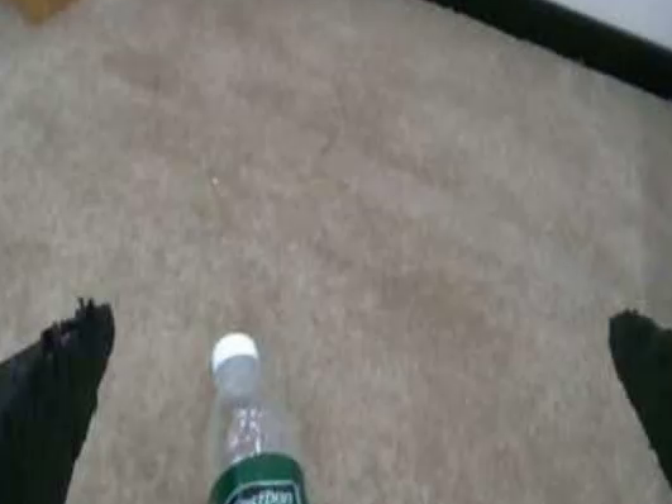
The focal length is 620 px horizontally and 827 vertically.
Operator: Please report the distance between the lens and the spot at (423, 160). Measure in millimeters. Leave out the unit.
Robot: 674
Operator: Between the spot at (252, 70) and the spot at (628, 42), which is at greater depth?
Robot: spot at (628, 42)
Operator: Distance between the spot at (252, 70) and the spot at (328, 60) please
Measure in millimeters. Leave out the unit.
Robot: 103
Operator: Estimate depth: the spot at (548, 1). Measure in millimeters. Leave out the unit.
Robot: 891
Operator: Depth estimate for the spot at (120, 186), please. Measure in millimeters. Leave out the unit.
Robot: 552
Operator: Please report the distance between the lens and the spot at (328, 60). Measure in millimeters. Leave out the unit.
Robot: 772
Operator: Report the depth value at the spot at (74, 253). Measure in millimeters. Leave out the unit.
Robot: 488
